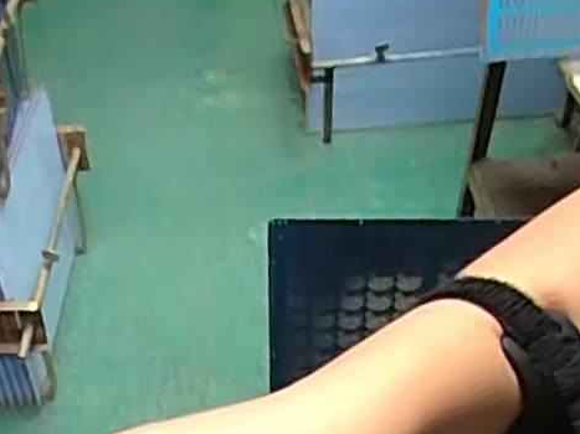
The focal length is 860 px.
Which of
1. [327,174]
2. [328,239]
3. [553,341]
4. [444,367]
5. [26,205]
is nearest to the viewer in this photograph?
[444,367]

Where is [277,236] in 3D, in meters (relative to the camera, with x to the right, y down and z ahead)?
(-0.011, 0.016, 0.711)

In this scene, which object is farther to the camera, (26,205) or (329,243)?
(26,205)

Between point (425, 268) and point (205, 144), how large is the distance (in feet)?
3.741

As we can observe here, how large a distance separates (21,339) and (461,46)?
993 mm

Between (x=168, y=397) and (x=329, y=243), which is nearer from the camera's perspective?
(x=329, y=243)

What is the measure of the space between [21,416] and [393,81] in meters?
0.945

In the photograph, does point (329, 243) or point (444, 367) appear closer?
point (444, 367)

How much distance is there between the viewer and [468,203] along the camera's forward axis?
1480 mm

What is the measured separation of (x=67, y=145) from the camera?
1.405m

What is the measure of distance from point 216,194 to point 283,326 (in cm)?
74.7

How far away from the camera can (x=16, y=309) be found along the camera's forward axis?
1023 mm

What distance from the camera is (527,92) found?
158.9cm

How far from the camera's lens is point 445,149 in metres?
1.637

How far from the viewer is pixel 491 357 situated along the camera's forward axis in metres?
0.318

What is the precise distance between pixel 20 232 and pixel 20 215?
2.9cm

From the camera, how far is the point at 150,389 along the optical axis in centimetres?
116.4

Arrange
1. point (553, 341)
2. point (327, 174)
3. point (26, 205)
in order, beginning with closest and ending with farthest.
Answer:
point (553, 341), point (26, 205), point (327, 174)

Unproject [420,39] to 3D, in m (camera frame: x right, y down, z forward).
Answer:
(0.221, -0.313, 1.651)

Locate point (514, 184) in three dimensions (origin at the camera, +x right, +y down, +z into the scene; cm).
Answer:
(30.7, -4.3, 131.9)

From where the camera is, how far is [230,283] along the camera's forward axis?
54.15 inches

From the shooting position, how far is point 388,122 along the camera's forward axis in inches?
67.95

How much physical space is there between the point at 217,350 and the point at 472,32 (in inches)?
30.56
